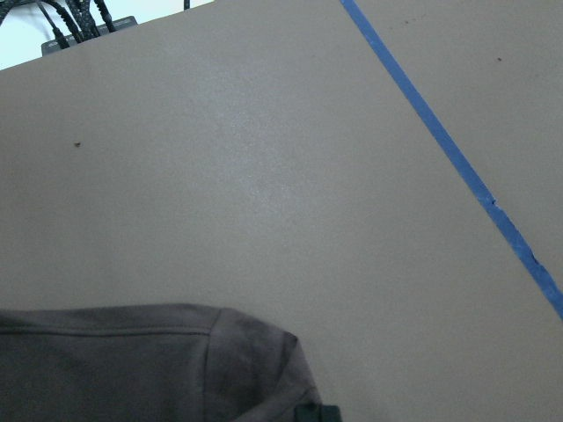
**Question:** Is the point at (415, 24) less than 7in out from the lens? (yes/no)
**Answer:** No

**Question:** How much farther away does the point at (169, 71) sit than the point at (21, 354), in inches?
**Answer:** The gap is 2.9in.

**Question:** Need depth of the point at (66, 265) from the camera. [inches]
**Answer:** Maybe 8.9in.

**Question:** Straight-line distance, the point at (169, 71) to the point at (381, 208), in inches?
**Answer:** 6.8in or so.

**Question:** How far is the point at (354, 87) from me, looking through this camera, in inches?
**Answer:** The point at (354, 87) sits about 11.1in away.

